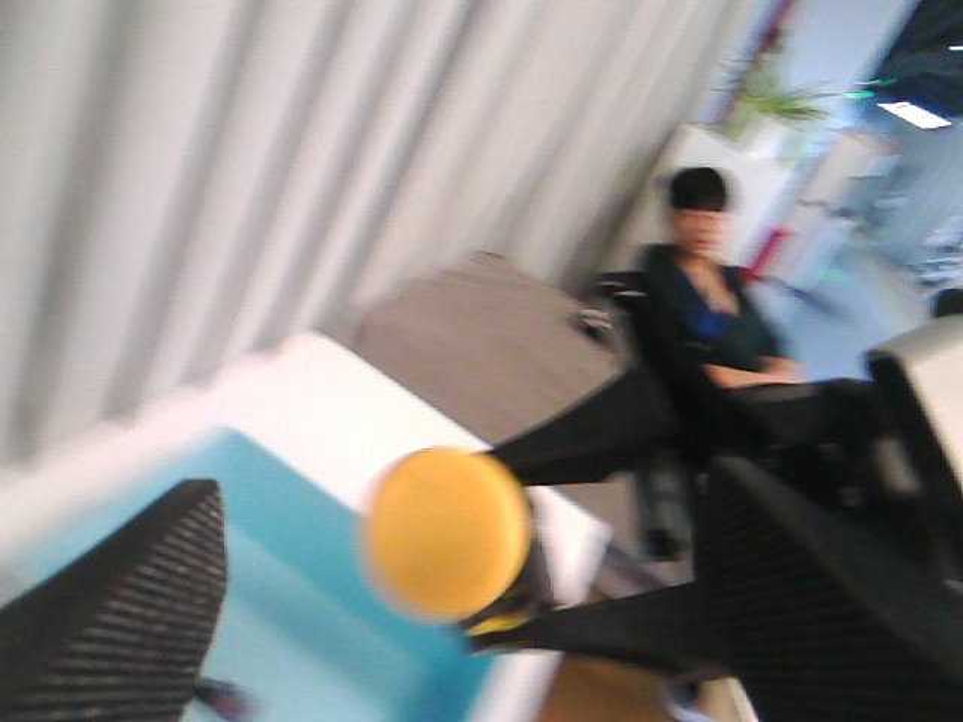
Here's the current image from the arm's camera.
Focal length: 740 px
width across the yellow button located at (x=446, y=527): 3.5 centimeters.
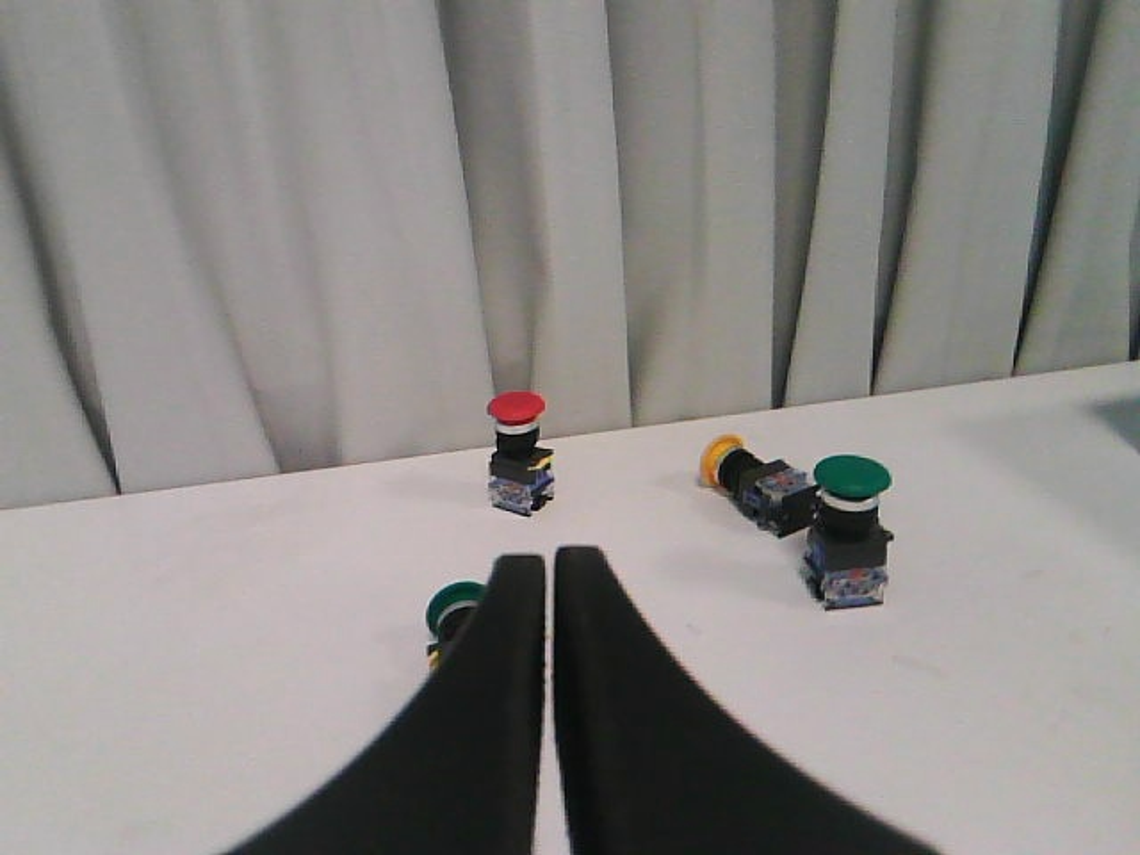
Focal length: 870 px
width across the green-capped button located at (x=848, y=476): 3.7 centimeters.
